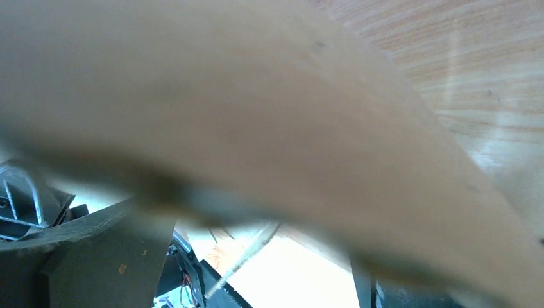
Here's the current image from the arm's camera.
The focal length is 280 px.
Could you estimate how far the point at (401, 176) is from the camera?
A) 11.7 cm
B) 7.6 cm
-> A
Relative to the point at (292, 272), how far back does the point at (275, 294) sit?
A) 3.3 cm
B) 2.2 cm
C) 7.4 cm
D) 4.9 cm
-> A
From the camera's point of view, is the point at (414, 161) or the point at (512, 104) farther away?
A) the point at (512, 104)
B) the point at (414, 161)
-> B
